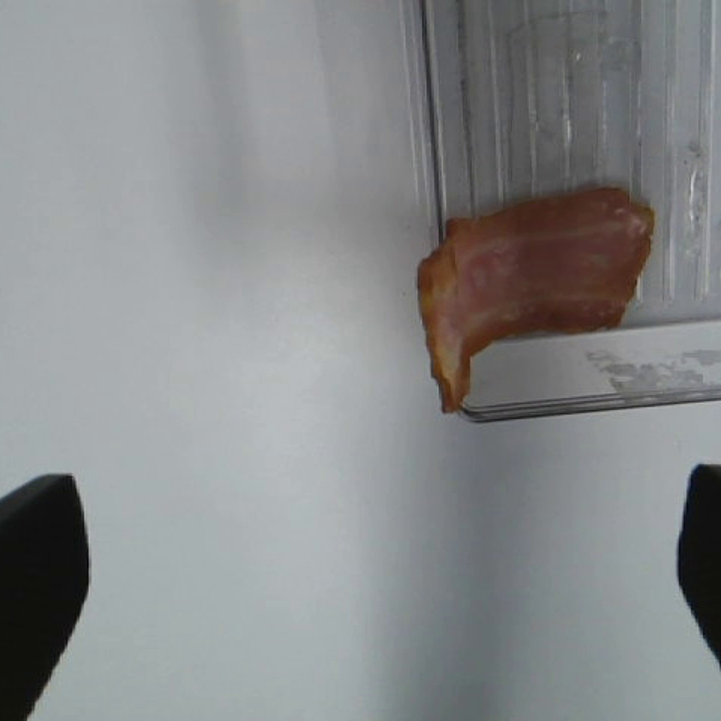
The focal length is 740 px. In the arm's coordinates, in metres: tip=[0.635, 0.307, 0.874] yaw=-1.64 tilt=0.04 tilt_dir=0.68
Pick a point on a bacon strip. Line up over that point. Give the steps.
Bacon strip: pixel (552, 263)
Spot straight below the gripper: (387, 282)
Offset right in the image ≈ 0.055 m
Offset up in the image ≈ 0.010 m
Image right, in the arm's axes = (cos(yaw), sin(yaw)) = (cos(-1.64), sin(-1.64)) = (-0.069, -0.998)
Image up, in the arm's axes = (-sin(yaw), cos(yaw)) = (0.998, -0.069)
Move = offset right × image right + offset up × image up = 0.055 × (-0.069, -0.998) + 0.010 × (0.998, -0.069) = (0.006, -0.056) m
Goal = tip + move = (0.635, 0.307) + (0.006, -0.056) = (0.641, 0.251) m
Distance to move = √(0.006² + (-0.056)²) = 0.056 m
Lined up before moving (within 0.02 m)? 0.056 ≥ 0.02, so no
